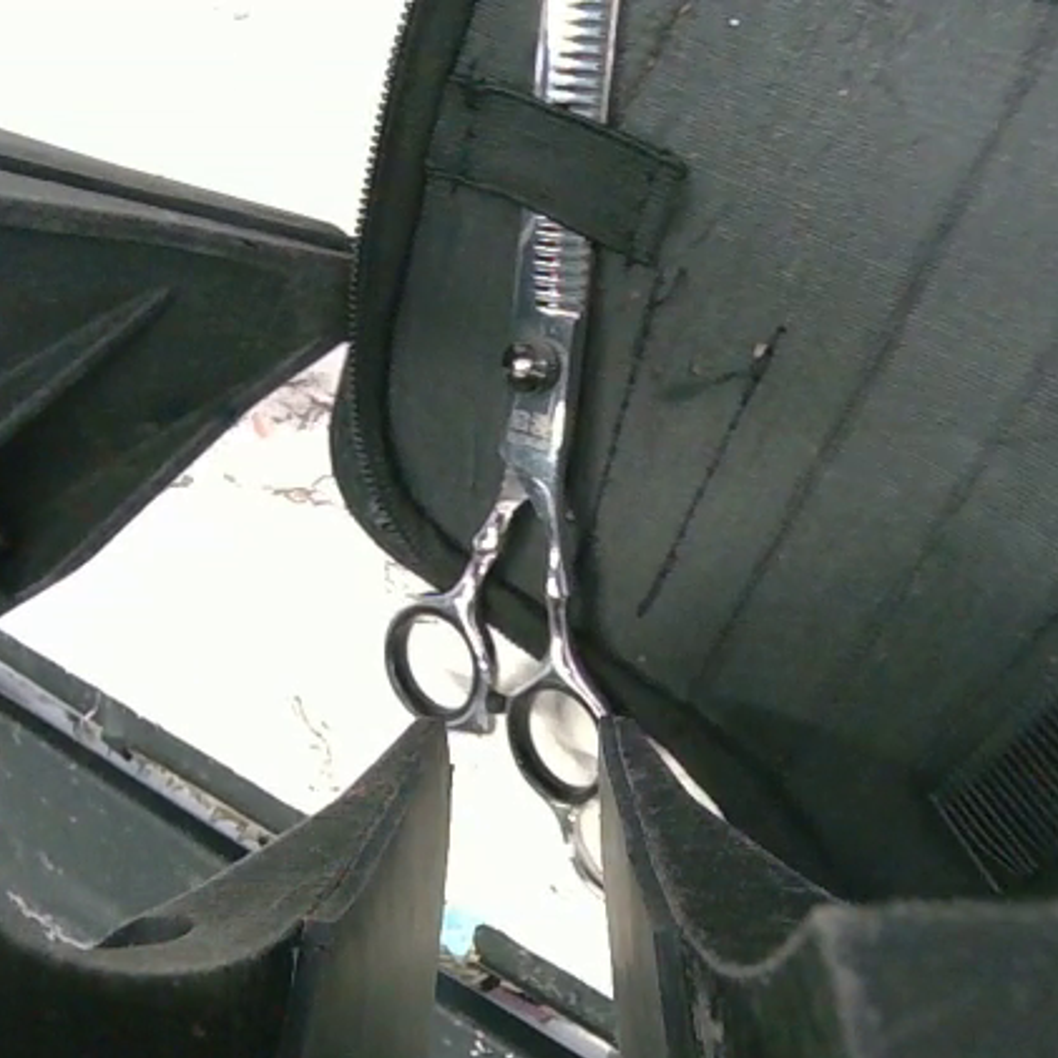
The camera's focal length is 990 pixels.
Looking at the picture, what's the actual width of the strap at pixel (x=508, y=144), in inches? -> 0.6 in
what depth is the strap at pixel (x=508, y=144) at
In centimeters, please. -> 15.6 cm
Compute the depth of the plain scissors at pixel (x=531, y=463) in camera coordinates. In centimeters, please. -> 16.9 cm
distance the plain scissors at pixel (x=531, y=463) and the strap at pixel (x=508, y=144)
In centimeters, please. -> 5.1 cm
